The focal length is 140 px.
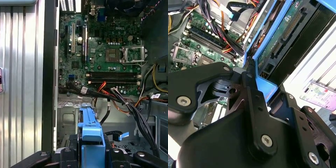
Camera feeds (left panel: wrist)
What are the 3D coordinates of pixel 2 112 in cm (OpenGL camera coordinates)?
(-25.3, -8.7, -41.9)

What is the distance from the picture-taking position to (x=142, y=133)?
1.008 feet

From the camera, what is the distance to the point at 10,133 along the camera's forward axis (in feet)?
1.37

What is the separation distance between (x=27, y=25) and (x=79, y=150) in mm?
427

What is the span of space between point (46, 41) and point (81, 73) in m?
0.18

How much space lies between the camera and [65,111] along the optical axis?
1.384 feet

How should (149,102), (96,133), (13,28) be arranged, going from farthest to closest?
(13,28)
(149,102)
(96,133)

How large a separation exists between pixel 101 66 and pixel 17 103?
28.2 centimetres

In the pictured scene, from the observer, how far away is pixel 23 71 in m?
0.42

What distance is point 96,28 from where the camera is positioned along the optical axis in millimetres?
421

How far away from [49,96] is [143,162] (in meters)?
0.19

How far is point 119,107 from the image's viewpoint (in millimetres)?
427

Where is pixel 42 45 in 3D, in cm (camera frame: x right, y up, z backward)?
(-13.0, 12.0, -43.0)

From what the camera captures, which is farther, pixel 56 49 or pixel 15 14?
pixel 15 14

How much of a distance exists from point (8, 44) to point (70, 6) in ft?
0.73

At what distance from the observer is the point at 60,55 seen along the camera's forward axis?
1.359ft

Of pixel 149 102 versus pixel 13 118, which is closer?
pixel 149 102

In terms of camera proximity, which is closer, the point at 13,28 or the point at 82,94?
the point at 82,94

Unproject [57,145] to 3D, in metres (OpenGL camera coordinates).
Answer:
(-0.075, -0.173, -0.388)

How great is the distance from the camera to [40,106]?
0.42m

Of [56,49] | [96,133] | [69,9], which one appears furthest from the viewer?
[69,9]

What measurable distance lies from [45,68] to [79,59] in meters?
0.18

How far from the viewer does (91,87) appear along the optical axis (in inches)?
16.23
